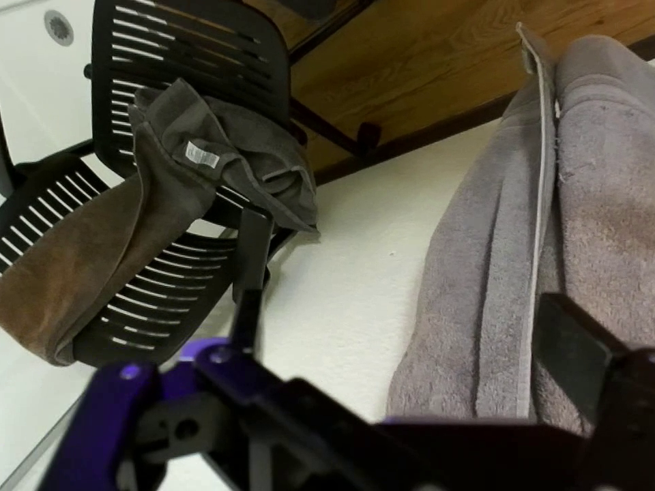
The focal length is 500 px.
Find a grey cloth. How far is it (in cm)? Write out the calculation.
Position in the image: (217, 138)
Opposite edges: (136, 93), (314, 196)
Size in pixels = √((314 − 136)² + (196 − 93)²) = 206 px
True size ≈ 42.8 cm
Distance from the camera = focal length × true size ÷ size in pixels = 500 × 42.8 ÷ 206 = 103.9 cm
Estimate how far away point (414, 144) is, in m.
1.329
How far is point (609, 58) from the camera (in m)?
0.651
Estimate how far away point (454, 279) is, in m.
0.494
